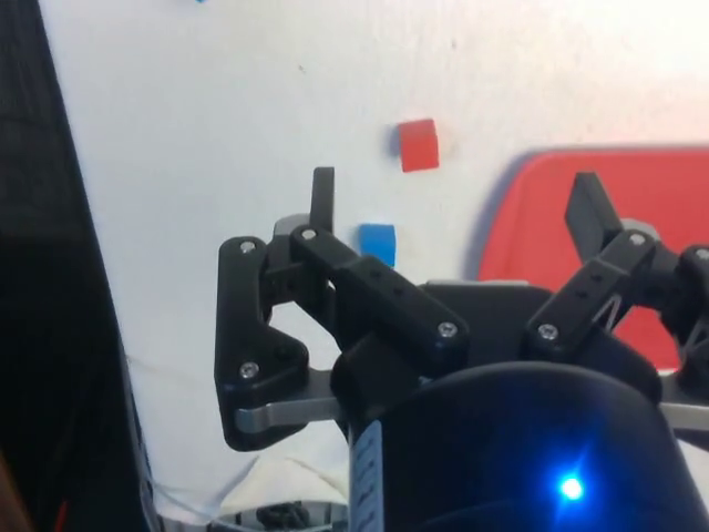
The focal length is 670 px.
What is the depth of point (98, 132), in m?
0.54
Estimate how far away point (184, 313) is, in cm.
66.2
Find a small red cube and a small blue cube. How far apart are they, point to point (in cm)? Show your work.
Small red cube: pixel (418, 144), depth: about 51.6 cm
Small blue cube: pixel (378, 241), depth: about 58.0 cm
Difference across the image: about 7.6 cm
Depth difference = 58.0 - 51.6 = 6.4 cm
Total distance = sqrt(difference across the image^2 + depth difference^2) = sqrt(7.6^2 + 6.4^2) = 9.9 cm
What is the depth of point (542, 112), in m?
0.53
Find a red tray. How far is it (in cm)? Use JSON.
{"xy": [665, 183], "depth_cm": 57.3}
